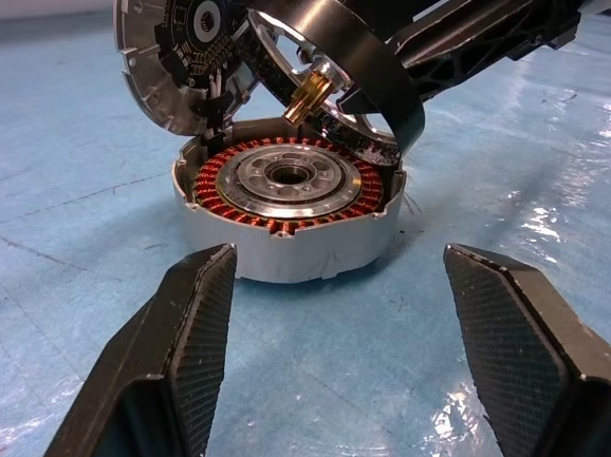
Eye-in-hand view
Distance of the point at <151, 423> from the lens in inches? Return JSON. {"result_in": 2.5}
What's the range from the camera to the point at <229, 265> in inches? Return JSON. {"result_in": 4.0}
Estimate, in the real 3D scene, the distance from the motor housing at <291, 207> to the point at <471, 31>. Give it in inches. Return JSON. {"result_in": 3.1}
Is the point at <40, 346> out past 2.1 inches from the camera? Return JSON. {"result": true}
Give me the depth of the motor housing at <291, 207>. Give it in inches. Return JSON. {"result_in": 5.9}
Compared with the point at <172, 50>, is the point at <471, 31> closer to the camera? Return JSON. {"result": true}
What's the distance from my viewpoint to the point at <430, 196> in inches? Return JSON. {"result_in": 8.3}
